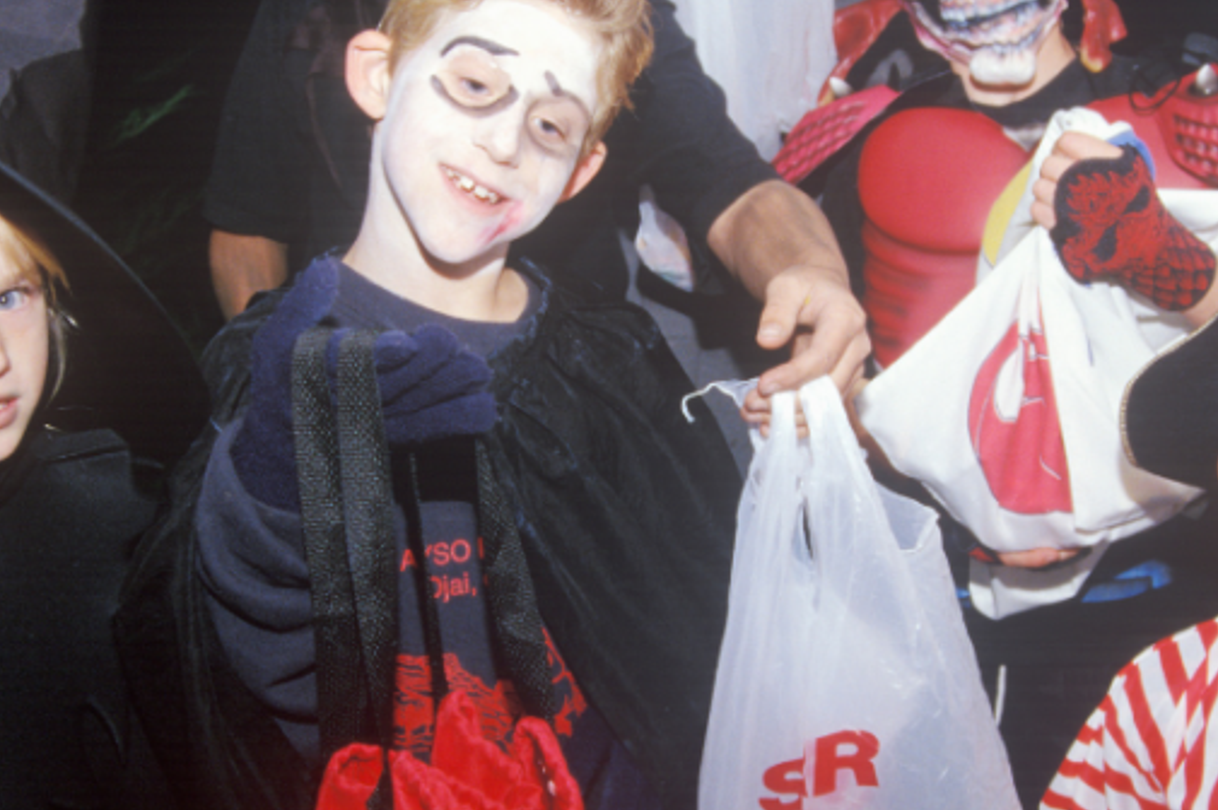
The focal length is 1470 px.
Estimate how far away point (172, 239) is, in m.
1.510
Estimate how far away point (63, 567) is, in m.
1.071
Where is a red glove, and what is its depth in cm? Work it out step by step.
Pixel: (1127, 232)
Opposite edges: (1062, 174), (1197, 297)
Span in pixels = sqrt((1197 - 1062)**2 + (297 - 174)**2) = 183 px
Real span ~ 12.9 cm
Distance = focal length * real span / span in pixels = 1470 * 12.9 / 183 = 103.6 cm
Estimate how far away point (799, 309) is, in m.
1.065
